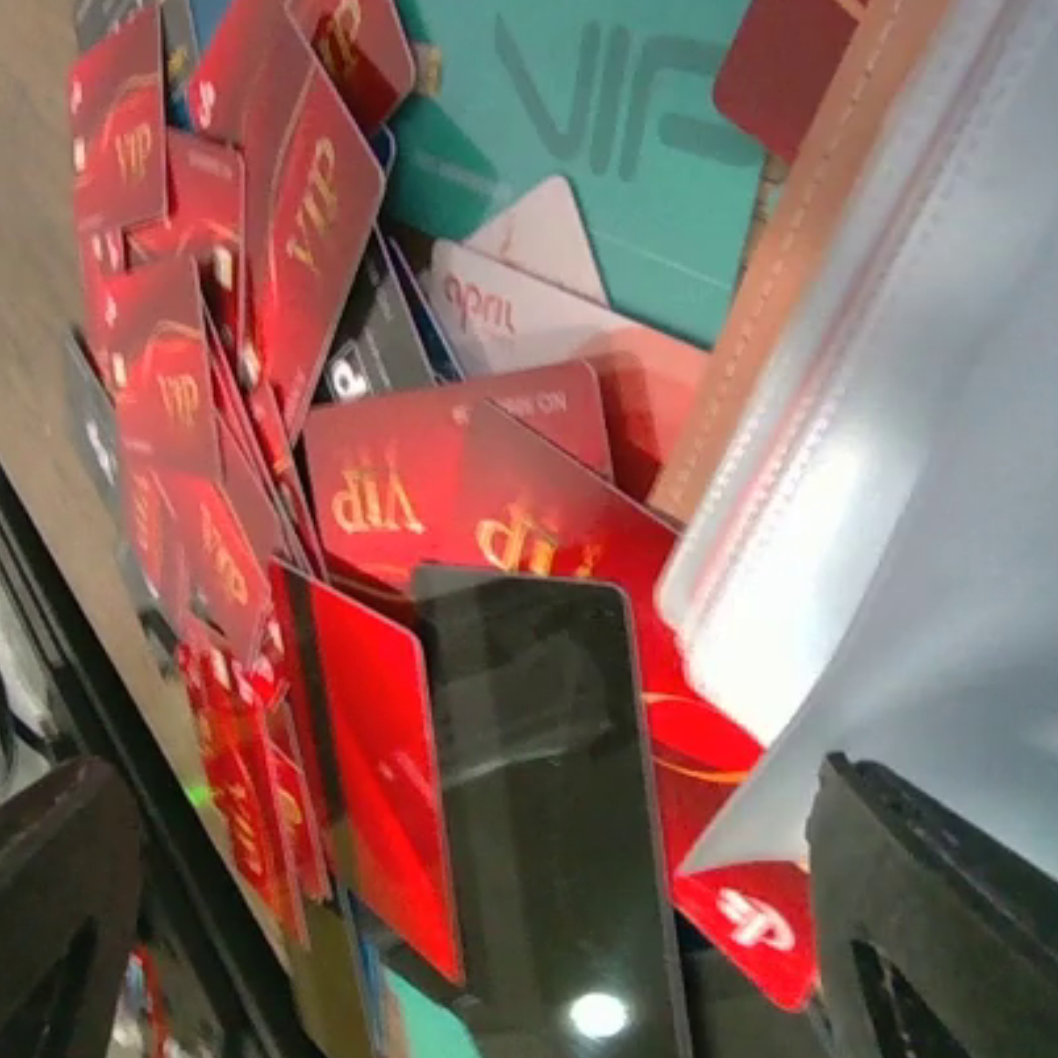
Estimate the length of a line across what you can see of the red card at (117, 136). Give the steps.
Real size ≈ 5.6 cm
Edge pixels: (117, 30), (117, 232)
Size in pixels = 232 - 30 = 202 px
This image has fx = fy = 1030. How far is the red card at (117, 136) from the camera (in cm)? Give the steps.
Depth = focal length * real size / size in pixels = 1030 * 5.6 / 202 = 28.6 cm
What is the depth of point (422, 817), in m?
0.205
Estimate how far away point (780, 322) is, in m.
0.122
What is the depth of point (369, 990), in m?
0.269
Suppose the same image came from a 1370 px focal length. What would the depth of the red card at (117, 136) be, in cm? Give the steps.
Depth = focal length * real size / size in pixels = 1370 * 5.6 / 202 = 38.0 cm
